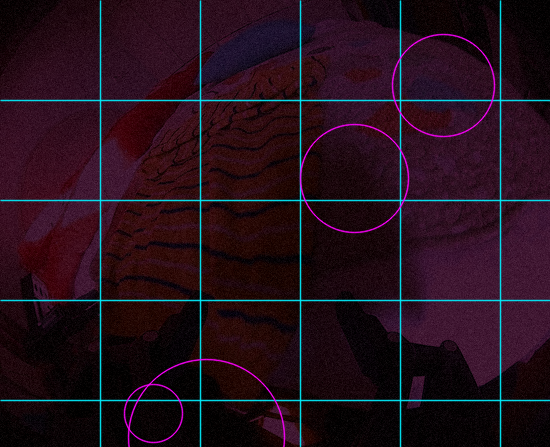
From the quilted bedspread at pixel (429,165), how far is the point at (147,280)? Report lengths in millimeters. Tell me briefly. Best guess: 276 millimetres.
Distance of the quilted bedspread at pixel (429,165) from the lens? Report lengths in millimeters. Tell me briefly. It's 113 millimetres away.
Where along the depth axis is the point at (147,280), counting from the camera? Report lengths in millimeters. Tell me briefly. Roughly 194 millimetres from the viewpoint.
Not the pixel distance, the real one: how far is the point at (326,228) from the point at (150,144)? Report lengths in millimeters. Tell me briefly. Looks like 833 millimetres.
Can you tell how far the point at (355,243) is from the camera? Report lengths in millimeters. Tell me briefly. 123 millimetres.
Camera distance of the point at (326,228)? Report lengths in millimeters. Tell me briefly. It's about 137 millimetres away.
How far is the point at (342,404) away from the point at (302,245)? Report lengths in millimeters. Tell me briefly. Roughly 103 millimetres.
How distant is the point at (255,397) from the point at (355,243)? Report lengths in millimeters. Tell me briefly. About 124 millimetres apart.
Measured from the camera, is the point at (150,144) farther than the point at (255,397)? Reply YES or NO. YES.
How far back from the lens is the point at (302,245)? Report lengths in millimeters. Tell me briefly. It's roughly 131 millimetres from the lens.
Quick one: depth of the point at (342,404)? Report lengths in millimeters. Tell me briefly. The depth is 88 millimetres.
